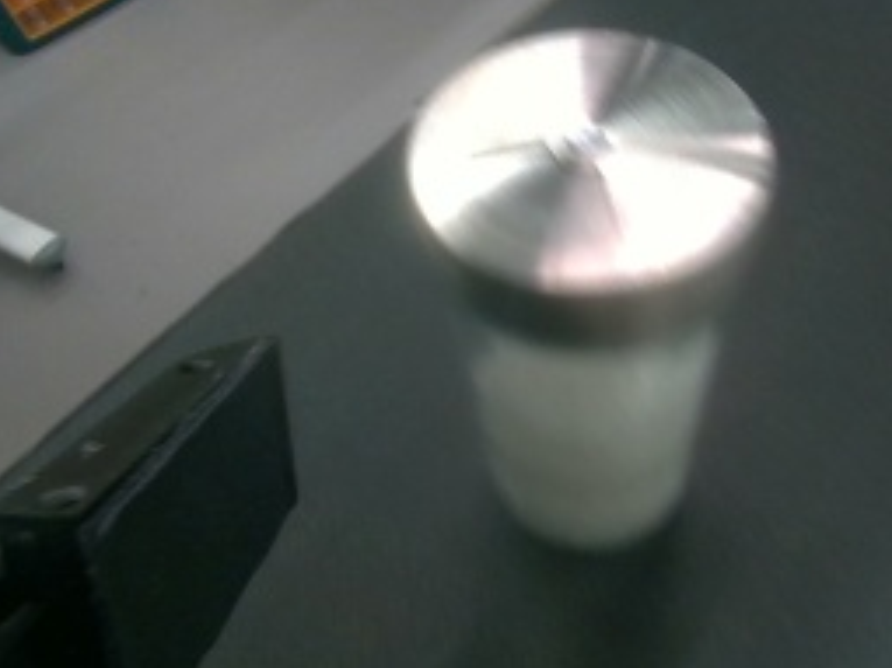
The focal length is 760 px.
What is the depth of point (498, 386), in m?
0.133
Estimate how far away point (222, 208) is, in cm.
143.1
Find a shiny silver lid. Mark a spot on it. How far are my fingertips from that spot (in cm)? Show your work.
Where the fingertips would meet: at (607, 369), depth ~ 11.4 cm
Shiny silver lid: at (589, 148), depth ~ 11.7 cm
Forward = object depth - fingertip depth = 11.7 - 11.4 = 0.3 cm
Right of the fingertips ~ -0.2 cm
Down from the fingertips ~ -3.4 cm
Straight-line distance = sqrt(forward**2 + right**2 + down**2) = sqrt(0.3**2 + (-0.2)**2 + (-3.4)**2) = 3.4 cm
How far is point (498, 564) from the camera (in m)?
0.166
